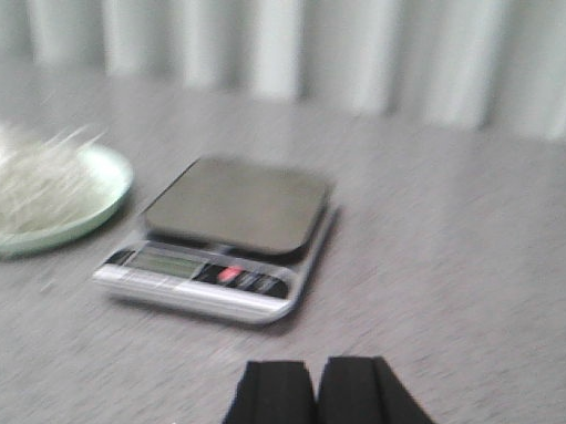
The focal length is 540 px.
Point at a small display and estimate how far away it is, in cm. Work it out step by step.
Location: (147, 260)
Edge pixels: (133, 257), (196, 271)
Apparent size = sqrt((196 - 133)**2 + (271 - 257)**2) = 65 px
Physical size ~ 5.0 cm
Depth = focal length * physical size / apparent size = 540 * 5.0 / 65 = 41.5 cm
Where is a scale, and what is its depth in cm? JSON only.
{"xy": [226, 246], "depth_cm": 41.2}
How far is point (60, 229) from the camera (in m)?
0.439
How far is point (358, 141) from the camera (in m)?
0.692
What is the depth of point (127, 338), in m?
0.369
